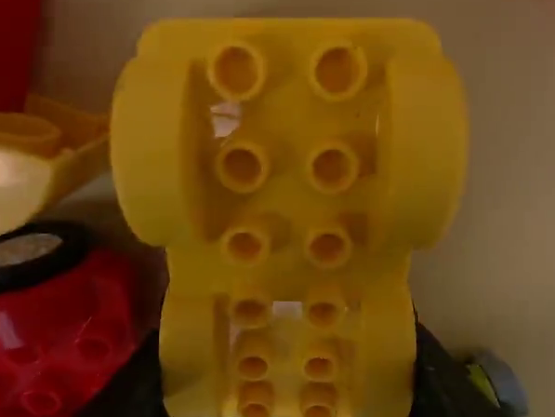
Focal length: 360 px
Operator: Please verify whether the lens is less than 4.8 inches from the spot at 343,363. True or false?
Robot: true
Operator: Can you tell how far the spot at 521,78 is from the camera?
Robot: ~3.1 inches
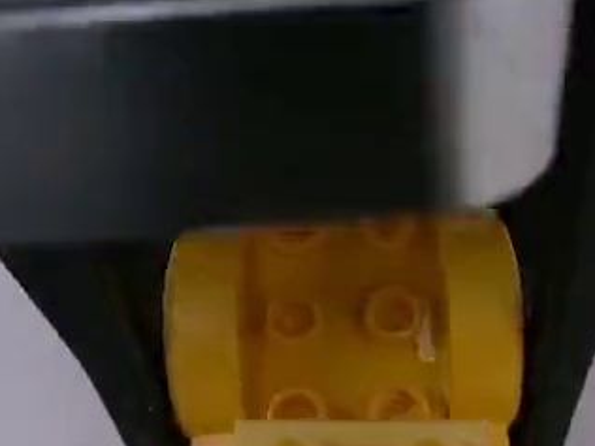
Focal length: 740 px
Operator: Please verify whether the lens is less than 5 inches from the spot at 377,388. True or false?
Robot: true
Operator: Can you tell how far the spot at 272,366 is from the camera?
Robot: ~3.9 inches
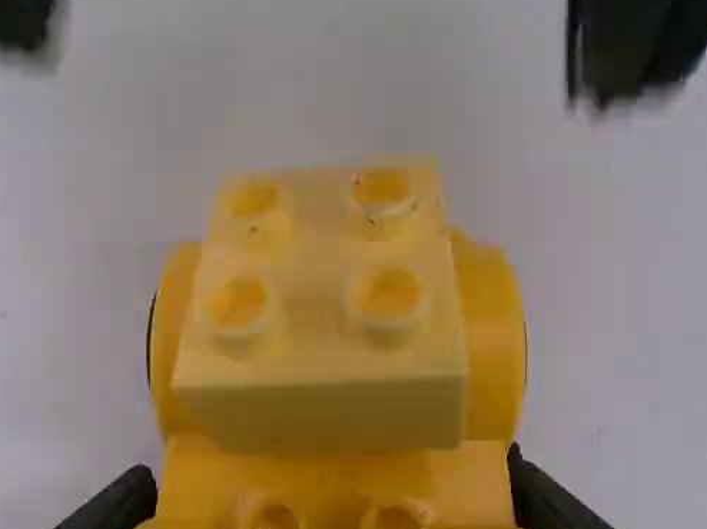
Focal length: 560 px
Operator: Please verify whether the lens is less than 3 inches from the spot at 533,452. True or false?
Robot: false
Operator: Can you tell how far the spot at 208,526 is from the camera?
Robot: ~2.8 inches
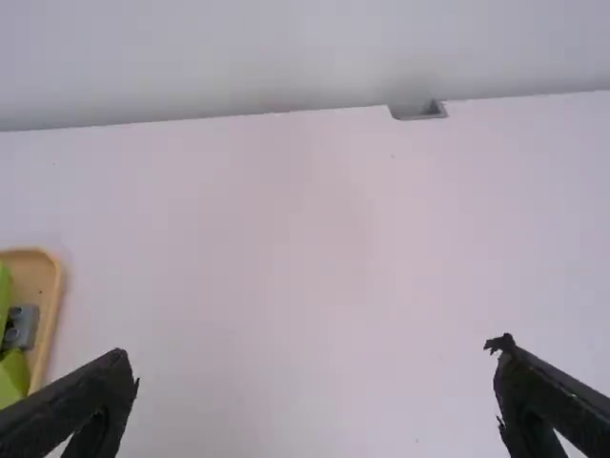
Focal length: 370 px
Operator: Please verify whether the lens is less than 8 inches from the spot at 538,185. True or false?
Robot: false
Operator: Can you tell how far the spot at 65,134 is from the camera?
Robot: ~15.6 inches
